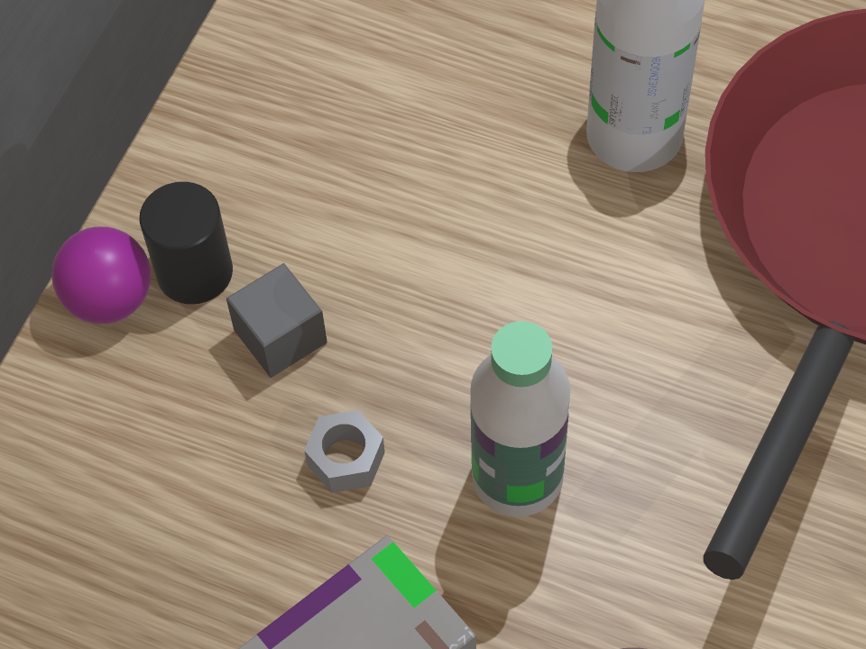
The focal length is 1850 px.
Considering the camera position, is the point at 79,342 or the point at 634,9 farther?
the point at 79,342

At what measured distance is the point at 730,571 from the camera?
3.084 feet

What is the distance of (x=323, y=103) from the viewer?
45.96 inches

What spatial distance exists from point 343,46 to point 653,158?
0.216m

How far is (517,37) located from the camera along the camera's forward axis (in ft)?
3.901

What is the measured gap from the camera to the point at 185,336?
1087mm

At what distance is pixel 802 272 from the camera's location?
1093 mm

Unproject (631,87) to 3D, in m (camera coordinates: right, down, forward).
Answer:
(0.114, -0.136, 1.063)

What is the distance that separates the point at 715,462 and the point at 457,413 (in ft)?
0.486

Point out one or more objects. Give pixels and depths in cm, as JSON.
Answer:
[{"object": "cube", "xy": [277, 320], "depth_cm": 104.6}, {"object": "cylinder", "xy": [187, 242], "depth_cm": 104.4}]

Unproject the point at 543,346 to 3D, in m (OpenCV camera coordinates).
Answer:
(0.054, 0.011, 0.909)

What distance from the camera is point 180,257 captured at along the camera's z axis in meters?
1.050

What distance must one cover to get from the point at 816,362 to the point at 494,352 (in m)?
0.208

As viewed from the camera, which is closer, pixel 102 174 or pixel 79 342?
pixel 79 342

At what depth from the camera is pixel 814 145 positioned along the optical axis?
1137 mm

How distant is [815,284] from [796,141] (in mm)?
102

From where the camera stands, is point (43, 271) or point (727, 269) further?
point (43, 271)

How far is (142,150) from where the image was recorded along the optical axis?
1.153 meters
